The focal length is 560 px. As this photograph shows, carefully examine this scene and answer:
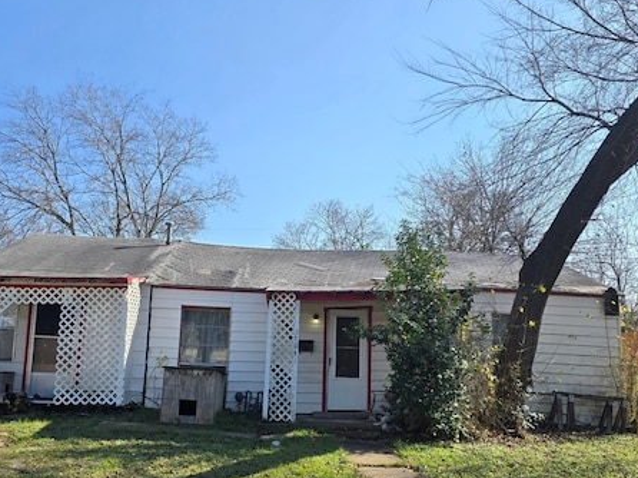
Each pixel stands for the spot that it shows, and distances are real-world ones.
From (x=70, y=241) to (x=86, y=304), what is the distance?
3.50 meters

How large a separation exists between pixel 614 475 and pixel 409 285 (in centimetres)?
364

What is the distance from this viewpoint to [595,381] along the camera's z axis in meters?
11.0

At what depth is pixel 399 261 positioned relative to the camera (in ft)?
29.0

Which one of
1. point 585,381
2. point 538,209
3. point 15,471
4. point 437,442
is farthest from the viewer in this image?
point 585,381

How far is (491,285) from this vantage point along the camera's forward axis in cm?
1117

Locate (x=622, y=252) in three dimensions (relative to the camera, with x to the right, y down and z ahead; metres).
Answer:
(7.06, 0.34, 13.42)

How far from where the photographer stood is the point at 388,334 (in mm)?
8470

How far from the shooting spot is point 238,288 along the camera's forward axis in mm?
11191

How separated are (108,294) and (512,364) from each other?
24.1 feet

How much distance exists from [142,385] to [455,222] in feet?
52.8

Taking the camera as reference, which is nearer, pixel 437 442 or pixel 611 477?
pixel 611 477

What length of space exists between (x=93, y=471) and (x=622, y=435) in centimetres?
842

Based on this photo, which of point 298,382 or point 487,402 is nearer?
point 487,402

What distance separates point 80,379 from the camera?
10.3 m

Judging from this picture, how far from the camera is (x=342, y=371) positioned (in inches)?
429

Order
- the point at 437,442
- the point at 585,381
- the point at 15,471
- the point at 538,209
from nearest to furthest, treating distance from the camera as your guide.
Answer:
the point at 15,471 → the point at 437,442 → the point at 538,209 → the point at 585,381

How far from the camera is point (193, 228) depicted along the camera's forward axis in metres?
27.6

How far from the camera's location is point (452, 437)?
8.16 meters

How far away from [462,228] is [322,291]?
14647mm

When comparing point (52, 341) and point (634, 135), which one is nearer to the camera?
point (634, 135)

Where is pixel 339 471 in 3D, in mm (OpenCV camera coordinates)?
(235, 2634, 6205)

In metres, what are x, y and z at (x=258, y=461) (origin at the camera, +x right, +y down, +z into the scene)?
(-0.72, 2.65, 6.49)
